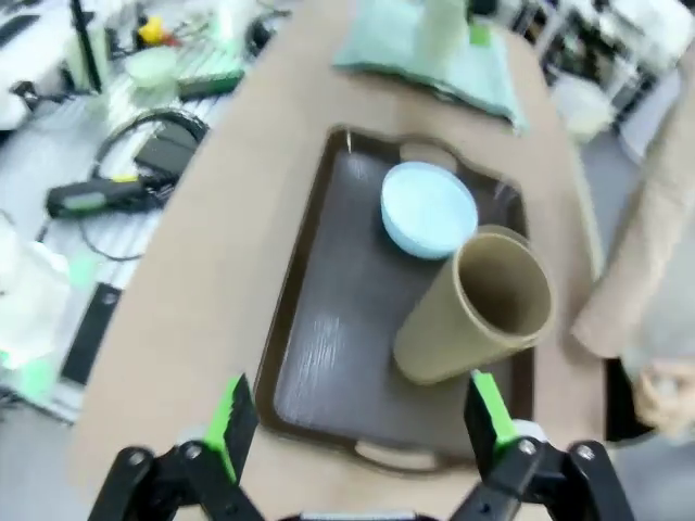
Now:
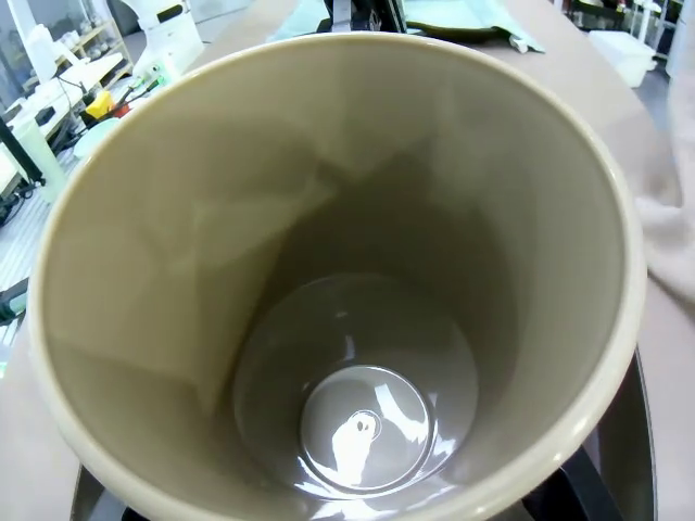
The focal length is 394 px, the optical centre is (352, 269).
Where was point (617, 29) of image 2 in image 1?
[589, 77]
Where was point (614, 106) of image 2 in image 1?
[558, 189]
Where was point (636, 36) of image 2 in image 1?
[604, 89]
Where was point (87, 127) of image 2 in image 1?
[136, 46]
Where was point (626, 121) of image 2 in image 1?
[562, 201]
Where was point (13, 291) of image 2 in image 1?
[68, 190]
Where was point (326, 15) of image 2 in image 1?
[387, 44]
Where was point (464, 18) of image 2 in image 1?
[485, 90]
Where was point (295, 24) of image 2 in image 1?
[367, 45]
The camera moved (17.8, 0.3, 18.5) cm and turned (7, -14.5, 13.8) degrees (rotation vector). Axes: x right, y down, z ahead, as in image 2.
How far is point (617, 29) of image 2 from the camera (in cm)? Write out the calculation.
In image 1: (589, 77)
Lens distortion: too large to triangulate
Estimated depth ~ 193.5 cm
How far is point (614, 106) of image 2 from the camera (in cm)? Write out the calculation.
In image 1: (558, 189)
Lens distortion: too large to triangulate
Estimated depth ~ 31.4 cm
